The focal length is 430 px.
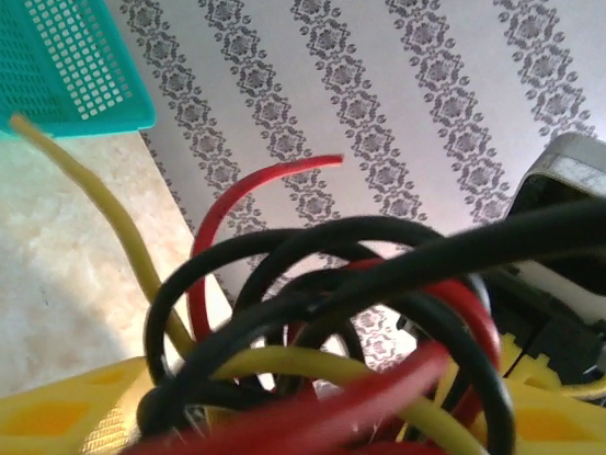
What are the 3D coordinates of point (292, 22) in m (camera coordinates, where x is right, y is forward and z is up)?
(-0.018, 0.681, 0.327)

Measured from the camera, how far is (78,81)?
56.0cm

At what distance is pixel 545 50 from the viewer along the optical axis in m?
0.626

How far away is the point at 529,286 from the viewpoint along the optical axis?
187 mm

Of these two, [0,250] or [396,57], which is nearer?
[0,250]

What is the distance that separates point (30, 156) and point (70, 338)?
215 mm

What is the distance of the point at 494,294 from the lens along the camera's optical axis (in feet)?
0.573

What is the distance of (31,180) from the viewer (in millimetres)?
475

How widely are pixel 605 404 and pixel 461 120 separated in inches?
22.51

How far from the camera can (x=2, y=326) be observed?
389 millimetres

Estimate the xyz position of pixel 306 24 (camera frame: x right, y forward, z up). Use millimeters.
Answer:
(5, 679, 321)

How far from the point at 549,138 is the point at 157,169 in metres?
0.625

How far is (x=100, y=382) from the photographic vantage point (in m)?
0.077

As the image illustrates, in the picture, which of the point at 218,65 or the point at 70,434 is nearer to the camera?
the point at 70,434

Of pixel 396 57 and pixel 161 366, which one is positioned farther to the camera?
pixel 396 57

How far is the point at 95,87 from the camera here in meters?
0.562

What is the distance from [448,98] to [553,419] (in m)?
0.669

